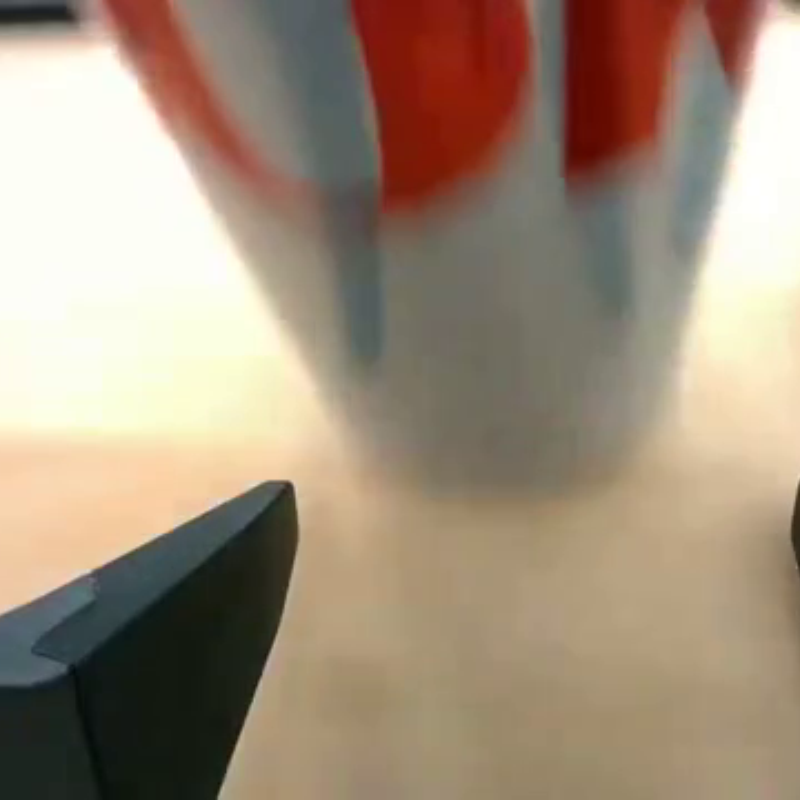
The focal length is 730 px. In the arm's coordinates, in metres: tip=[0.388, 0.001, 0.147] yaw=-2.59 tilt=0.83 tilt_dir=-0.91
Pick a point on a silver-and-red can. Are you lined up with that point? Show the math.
Silver-and-red can: pixel (447, 245)
Spot straight below the gripper: (566, 544)
Gap right in the image ≈ -0.009 m
Gap up in the image ≈ 0.015 m
Image right, in the arm's axes = (cos(yaw), sin(yaw)) = (cos(-2.59), sin(-2.59)) = (-0.852, -0.524)
Image up, in the arm's axes = (-sin(yaw), cos(yaw)) = (0.524, -0.852)
Move = gap right × image right + gap up × image up = -0.009 × (-0.852, -0.524) + 0.015 × (0.524, -0.852) = (0.016, -0.008) m
Target = tip + move = (0.388, 0.001) + (0.016, -0.008) = (0.404, -0.007) m
Distance to move = √(0.016² + (-0.008)²) = 0.018 m
Lined up (within 0.02 m)? 0.018 < 0.02, so yes
